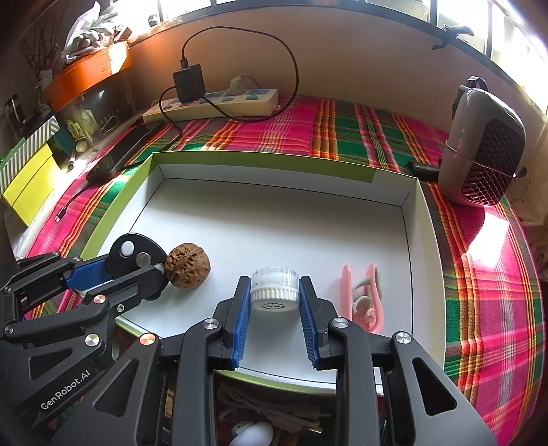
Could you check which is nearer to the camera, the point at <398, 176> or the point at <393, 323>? The point at <393, 323>.
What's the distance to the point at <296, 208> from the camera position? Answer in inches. 7 in.
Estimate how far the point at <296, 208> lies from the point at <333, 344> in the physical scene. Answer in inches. 4 in.
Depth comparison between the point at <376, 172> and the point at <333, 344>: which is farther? The point at <376, 172>.
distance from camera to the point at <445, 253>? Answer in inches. 5 in.
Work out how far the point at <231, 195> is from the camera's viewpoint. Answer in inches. 7 in.
